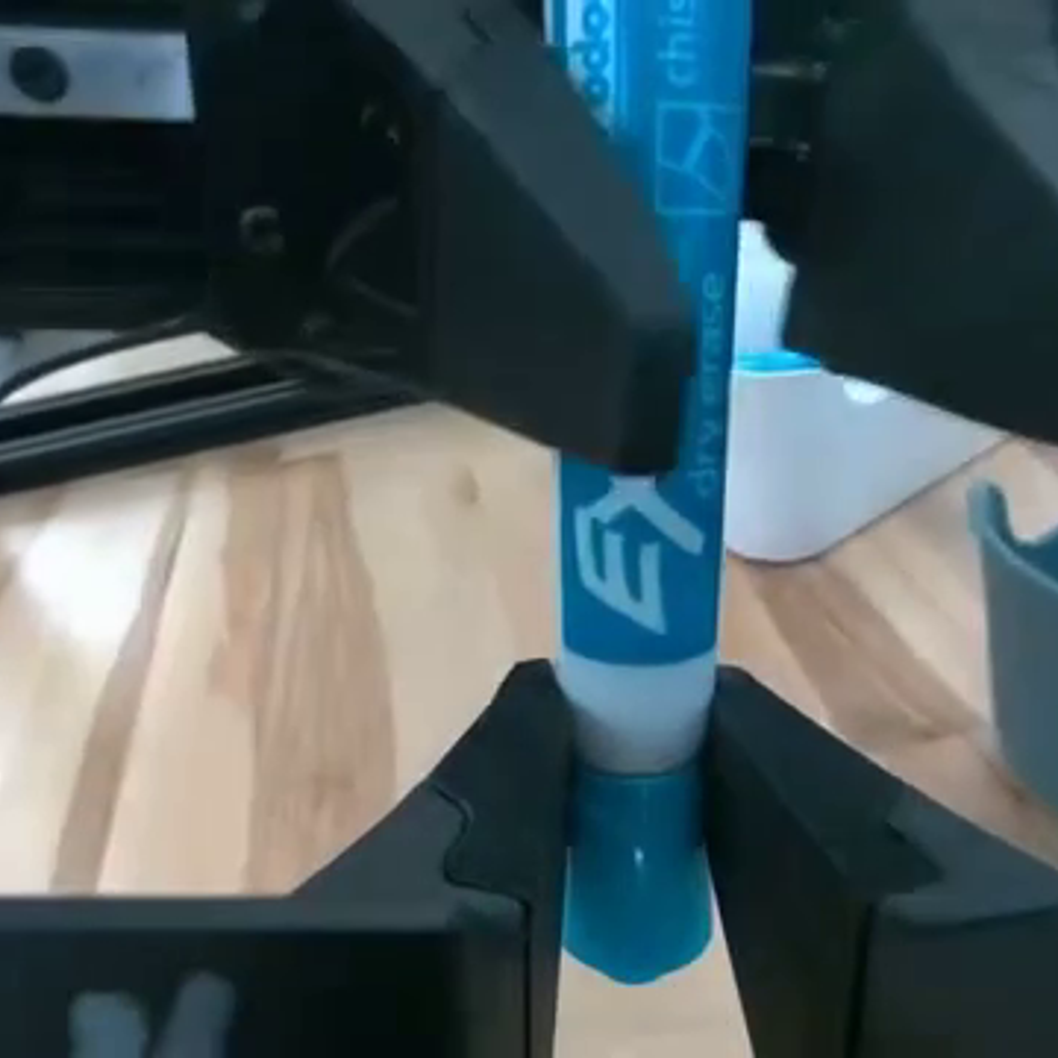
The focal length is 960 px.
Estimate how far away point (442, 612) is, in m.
0.351
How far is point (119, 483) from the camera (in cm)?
47.5
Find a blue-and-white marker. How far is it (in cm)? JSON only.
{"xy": [650, 54], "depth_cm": 7.6}
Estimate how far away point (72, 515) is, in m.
0.453
